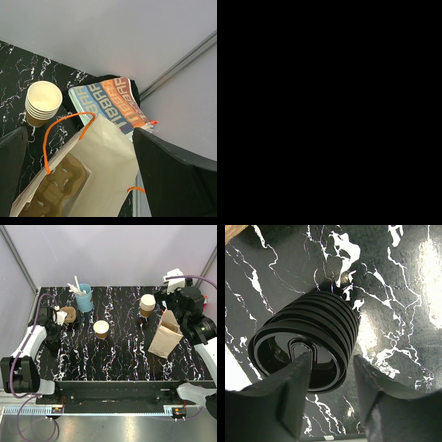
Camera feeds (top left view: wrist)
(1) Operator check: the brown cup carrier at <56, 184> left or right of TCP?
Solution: left
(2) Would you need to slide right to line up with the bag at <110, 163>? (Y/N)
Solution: Y
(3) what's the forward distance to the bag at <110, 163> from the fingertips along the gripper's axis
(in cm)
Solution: 8.4 centimeters
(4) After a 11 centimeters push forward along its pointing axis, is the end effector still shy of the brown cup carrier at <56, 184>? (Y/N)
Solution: N
